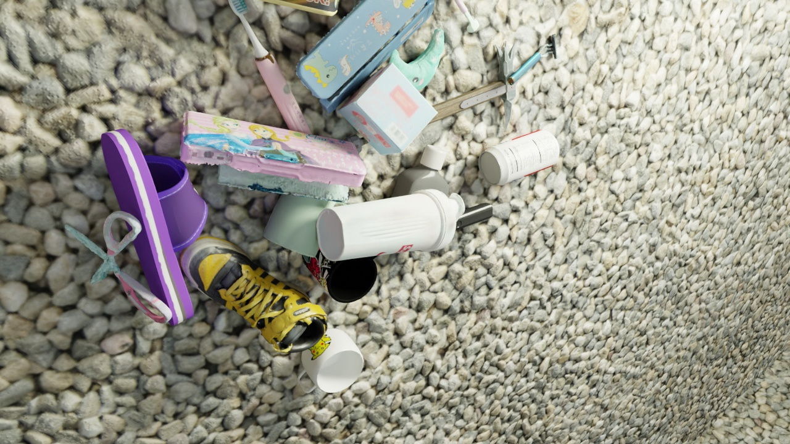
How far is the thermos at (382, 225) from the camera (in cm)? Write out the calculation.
Edge pixels: (316, 230), (463, 214)
Actual span across the line of sight ~ 21.3 cm
Apparent span = sqrt((463 - 316)**2 + (230 - 214)**2) = 148 px
Focal length ~ 570 px
Distance = focal length * actual span / apparent span = 570 * 21.3 / 148 = 82.0 cm
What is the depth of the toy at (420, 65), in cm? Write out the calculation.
Edge pixels: (443, 30), (401, 72)
Actual span across the line of sight ~ 8.6 cm
Apparent span = sqrt((443 - 401)**2 + (72 - 30)**2) = 59 px
Distance = focal length * actual span / apparent span = 570 * 8.6 / 59 = 83.1 cm
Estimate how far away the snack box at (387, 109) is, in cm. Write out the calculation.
Edge pixels: (361, 87), (414, 140)
Actual span across the line of sight ~ 10.3 cm
Apparent span = sqrt((414 - 361)**2 + (140 - 87)**2) = 75 px
Distance = focal length * actual span / apparent span = 570 * 10.3 / 75 = 78.3 cm
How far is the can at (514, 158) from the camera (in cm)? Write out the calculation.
Edge pixels: (480, 173), (558, 142)
Actual span across the line of sight ~ 14.6 cm
Apparent span = sqrt((558 - 480)**2 + (173 - 142)**2) = 84 px
Distance = focal length * actual span / apparent span = 570 * 14.6 / 84 = 99.1 cm
